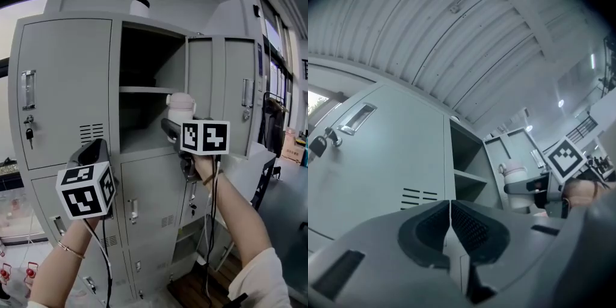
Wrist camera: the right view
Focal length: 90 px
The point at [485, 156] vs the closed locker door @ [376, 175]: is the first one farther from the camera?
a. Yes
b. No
a
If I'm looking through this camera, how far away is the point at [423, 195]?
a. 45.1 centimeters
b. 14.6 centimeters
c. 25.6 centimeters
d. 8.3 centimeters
b
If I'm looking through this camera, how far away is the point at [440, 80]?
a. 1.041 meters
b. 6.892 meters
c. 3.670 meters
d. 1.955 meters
a
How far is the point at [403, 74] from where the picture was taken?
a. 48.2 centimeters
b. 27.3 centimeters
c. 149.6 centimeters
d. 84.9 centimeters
d
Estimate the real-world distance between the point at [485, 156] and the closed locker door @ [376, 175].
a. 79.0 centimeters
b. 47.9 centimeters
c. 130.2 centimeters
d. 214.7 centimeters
b
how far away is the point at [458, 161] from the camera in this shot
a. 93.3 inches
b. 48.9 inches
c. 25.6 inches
c
